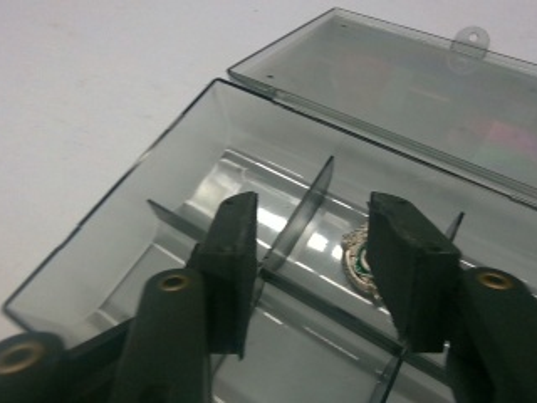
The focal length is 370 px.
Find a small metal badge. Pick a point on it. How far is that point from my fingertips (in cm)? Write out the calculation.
Where the fingertips would meet: pixel (310, 222), depth ~ 11.2 cm
Small metal badge: pixel (356, 271), depth ~ 16.4 cm
Forward = object depth - fingertip depth = 16.4 - 11.2 = 5.2 cm
Right of the fingertips ~ 2.5 cm
Down from the fingertips ~ 2.5 cm
Distance = sqrt(forward**2 + right**2 + down**2) = sqrt(5.2**2 + 2.5**2 + 2.5**2) = 6.3 cm
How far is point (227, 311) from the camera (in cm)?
7.5
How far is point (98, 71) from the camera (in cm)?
25.0
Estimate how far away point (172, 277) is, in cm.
7.1
